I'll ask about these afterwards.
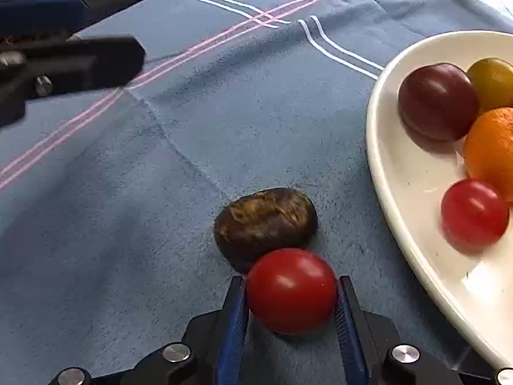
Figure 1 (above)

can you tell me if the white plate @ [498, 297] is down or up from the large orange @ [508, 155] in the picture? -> down
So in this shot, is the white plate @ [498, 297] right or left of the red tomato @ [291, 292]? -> right
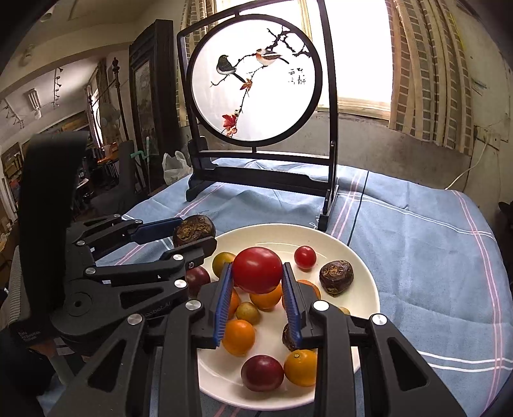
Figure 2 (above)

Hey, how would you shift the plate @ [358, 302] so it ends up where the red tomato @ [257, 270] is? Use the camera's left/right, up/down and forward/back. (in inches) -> 4.6 in left / 2.7 in up / 3.5 in back
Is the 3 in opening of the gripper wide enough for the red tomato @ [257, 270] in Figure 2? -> yep
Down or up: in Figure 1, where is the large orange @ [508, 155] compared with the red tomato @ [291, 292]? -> up
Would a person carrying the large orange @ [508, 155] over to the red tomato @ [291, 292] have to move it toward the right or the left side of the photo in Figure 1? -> left
